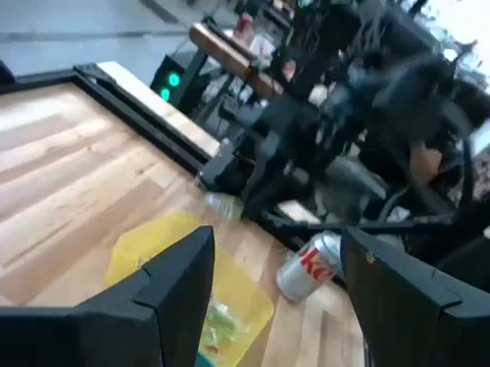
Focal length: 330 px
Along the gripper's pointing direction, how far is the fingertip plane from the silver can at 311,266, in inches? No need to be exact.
About 14 inches.
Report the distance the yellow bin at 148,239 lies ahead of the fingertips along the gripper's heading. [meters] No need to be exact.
About 0.28 meters.
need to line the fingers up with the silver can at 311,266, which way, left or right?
Right.
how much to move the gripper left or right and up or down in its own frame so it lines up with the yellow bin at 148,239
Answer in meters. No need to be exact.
0.14 meters to the left, 0.15 meters down.
